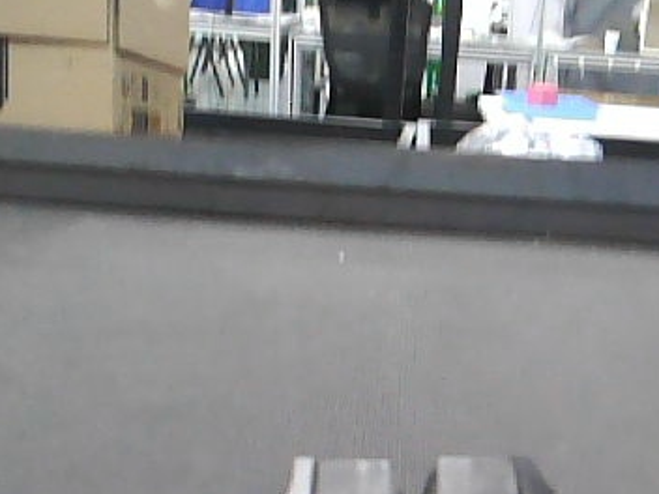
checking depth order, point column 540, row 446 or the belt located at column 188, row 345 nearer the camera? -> point column 540, row 446
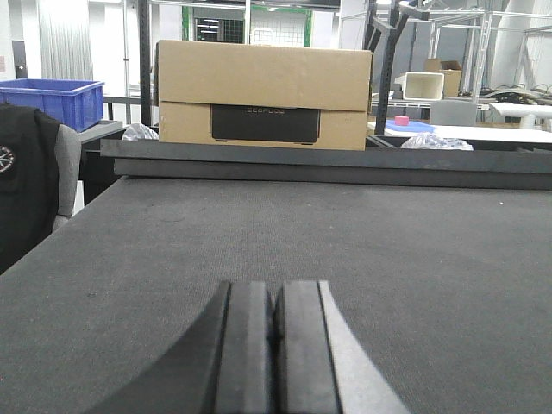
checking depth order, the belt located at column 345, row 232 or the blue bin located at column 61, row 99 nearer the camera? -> belt
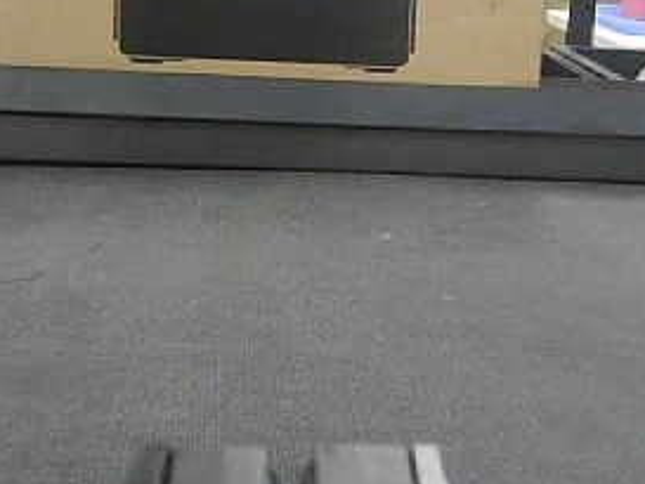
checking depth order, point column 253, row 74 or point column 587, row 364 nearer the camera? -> point column 587, row 364
